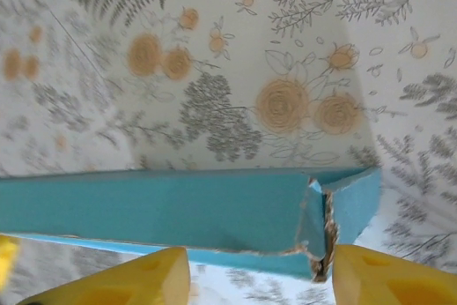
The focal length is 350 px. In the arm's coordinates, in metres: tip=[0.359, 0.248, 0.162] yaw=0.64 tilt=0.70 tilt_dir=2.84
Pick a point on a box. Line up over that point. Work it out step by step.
Box: at (276, 220)
Spot straight below the gripper: (261, 262)
Error right in the image ≈ 0.003 m
Error up in the image ≈ 0.010 m
Image right, in the arm's axes = (cos(yaw), sin(yaw)) = (cos(0.64), sin(0.64)) = (0.802, 0.597)
Image up, in the arm's axes = (-sin(yaw), cos(yaw)) = (-0.597, 0.802)
Move = error right × image right + error up × image up = 0.003 × (0.802, 0.597) + 0.010 × (-0.597, 0.802) = (-0.004, 0.010) m
Goal = tip + move = (0.359, 0.248) + (-0.004, 0.010) = (0.355, 0.258) m
Length of the move = √((-0.004)² + 0.010²) = 0.011 m
Lined up already (within 0.02 m)? 0.011 < 0.02, so yes
